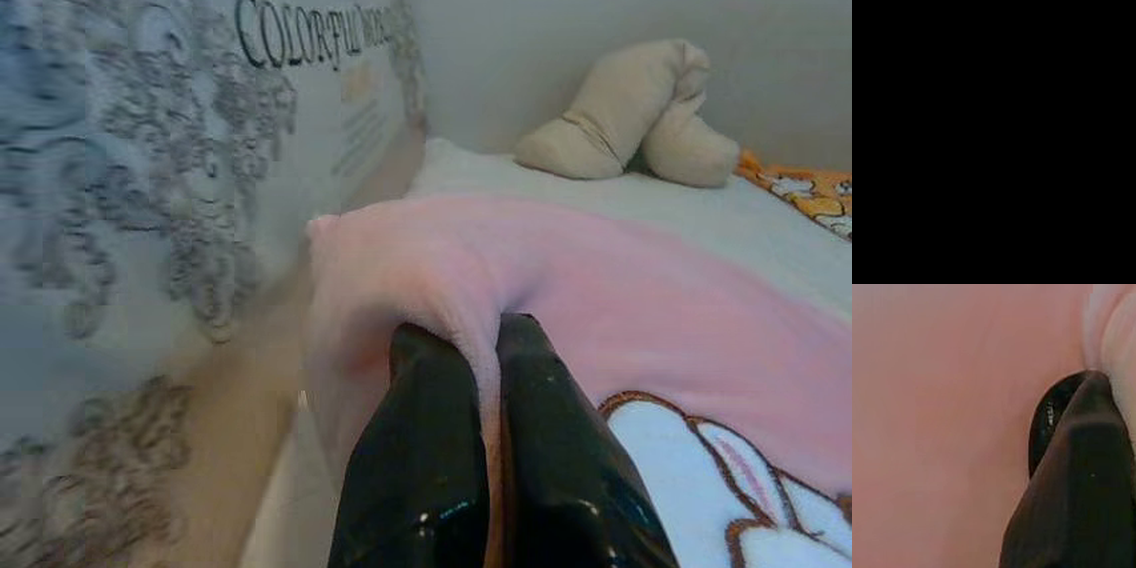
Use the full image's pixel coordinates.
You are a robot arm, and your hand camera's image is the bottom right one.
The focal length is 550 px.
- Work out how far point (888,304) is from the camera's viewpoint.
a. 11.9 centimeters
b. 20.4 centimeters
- a
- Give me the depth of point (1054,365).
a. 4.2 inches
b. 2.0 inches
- a
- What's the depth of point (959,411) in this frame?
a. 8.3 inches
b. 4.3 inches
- b
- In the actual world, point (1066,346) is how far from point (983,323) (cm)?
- 1.9 centimeters.
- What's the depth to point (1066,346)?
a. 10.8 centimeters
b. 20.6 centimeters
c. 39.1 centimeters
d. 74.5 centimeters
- a
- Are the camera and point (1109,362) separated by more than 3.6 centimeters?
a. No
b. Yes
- b
